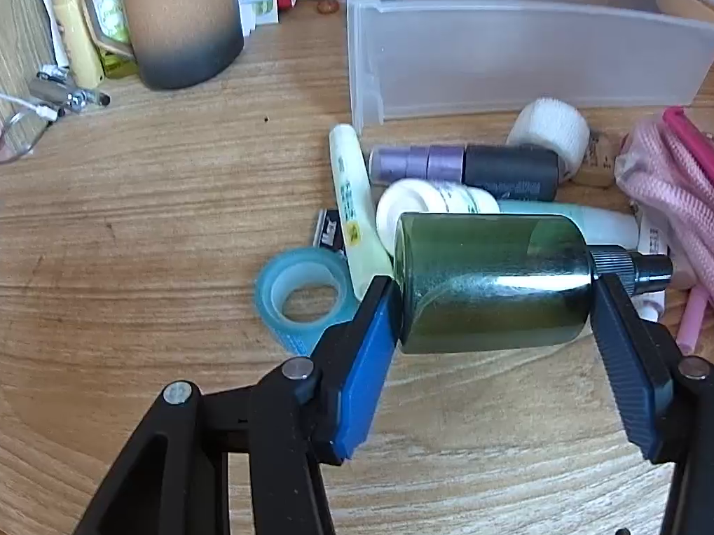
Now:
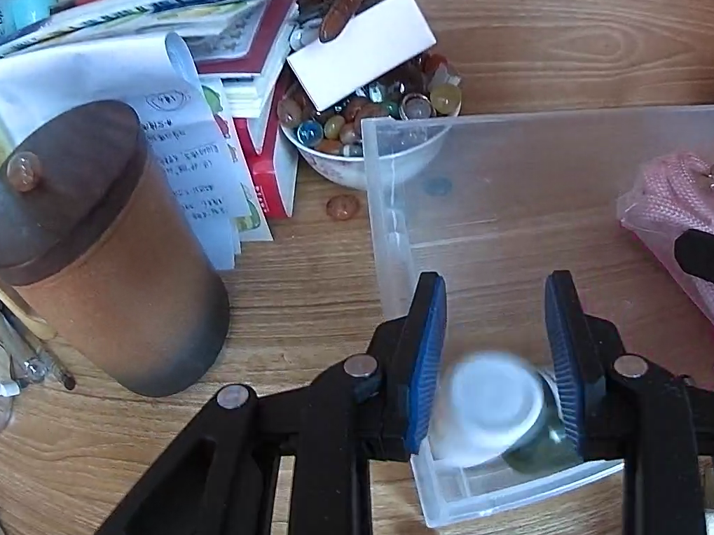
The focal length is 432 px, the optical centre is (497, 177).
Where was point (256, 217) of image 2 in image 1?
[271, 2]
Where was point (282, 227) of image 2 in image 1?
[285, 15]
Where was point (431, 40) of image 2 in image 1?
out of view
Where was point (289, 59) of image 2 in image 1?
out of view
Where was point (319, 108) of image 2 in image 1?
out of view
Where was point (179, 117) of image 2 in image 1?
out of view
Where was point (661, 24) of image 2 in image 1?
out of view
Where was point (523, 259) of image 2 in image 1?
hidden
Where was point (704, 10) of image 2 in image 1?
out of view
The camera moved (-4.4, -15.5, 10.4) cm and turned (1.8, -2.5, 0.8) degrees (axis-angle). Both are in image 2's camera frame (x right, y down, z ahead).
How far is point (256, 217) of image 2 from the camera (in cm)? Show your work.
Match in image 1: (271, 2)
Lens distortion: too large to triangulate
Depth ≈ 21.0 cm
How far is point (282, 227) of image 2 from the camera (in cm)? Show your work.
Match in image 1: (285, 15)
Lens distortion: too large to triangulate
Depth ≈ 23.1 cm
